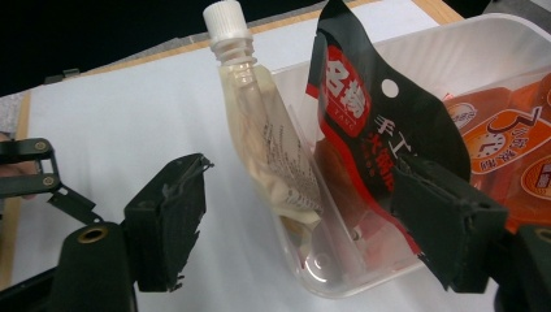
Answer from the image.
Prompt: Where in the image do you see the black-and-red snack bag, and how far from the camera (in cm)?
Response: (363, 111), 13.7 cm

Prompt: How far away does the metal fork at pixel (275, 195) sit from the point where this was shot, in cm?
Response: I don't see a metal fork.

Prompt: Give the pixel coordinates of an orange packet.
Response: (507, 142)

